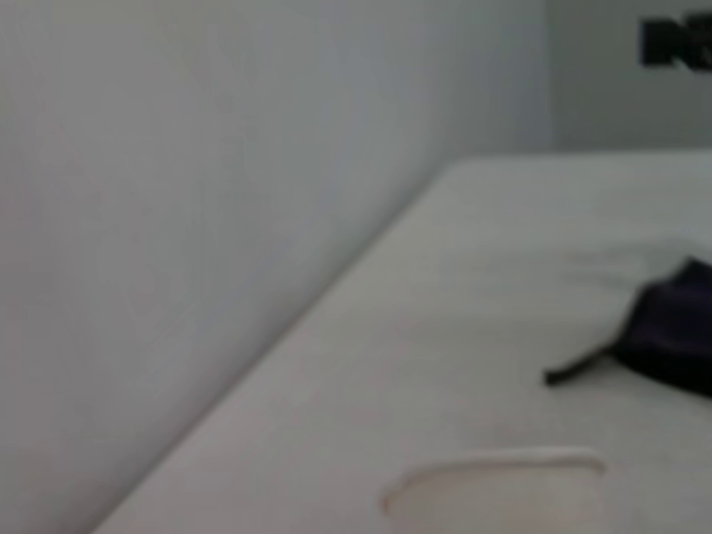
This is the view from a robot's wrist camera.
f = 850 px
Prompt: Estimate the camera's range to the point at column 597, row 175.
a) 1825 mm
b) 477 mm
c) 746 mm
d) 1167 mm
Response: c) 746 mm

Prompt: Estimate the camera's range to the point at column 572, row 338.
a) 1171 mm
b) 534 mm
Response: b) 534 mm

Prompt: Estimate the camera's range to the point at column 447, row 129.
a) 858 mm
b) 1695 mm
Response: a) 858 mm

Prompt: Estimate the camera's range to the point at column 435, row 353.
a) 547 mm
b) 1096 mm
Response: a) 547 mm

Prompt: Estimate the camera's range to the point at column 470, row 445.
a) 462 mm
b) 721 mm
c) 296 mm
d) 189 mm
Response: a) 462 mm

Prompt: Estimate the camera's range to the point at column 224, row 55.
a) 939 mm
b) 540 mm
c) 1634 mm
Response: b) 540 mm

